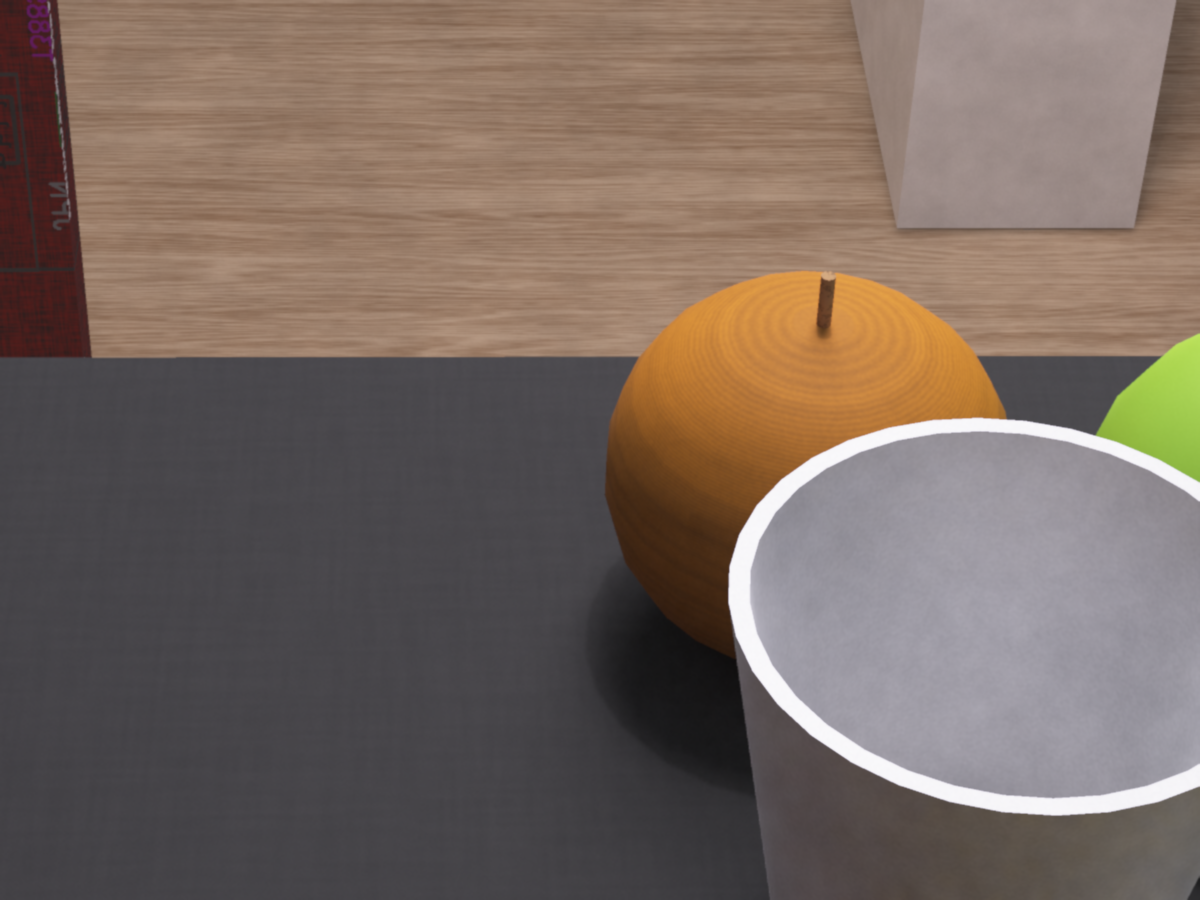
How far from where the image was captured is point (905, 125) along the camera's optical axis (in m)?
1.942

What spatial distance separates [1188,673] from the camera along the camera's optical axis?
46.7 cm

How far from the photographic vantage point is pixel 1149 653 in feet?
1.556

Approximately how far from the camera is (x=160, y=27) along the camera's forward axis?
2.140 metres

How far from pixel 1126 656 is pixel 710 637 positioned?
0.075 meters

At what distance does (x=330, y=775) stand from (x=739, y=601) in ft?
0.348

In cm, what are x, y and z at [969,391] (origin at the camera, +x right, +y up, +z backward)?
(6.3, 1.0, -50.8)

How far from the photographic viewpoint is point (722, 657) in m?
0.539

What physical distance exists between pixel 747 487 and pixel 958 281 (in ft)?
4.819

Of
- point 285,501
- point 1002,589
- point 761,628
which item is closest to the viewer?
point 761,628

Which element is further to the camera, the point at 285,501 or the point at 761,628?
the point at 285,501

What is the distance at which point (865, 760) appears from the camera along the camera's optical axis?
0.414 metres

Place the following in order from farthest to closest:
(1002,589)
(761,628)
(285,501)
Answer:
(285,501) > (1002,589) > (761,628)

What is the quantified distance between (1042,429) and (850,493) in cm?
3.2

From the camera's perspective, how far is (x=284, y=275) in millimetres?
1924

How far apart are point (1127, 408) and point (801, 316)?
0.057 metres

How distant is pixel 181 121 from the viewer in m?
2.051

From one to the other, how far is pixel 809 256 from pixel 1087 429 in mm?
1374

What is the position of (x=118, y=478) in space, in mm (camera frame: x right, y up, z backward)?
(-91, -5, -570)

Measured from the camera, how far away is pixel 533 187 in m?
2.007

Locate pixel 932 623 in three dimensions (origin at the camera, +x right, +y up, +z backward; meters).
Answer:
(0.054, -0.028, -0.487)

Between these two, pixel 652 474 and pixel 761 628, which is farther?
pixel 652 474
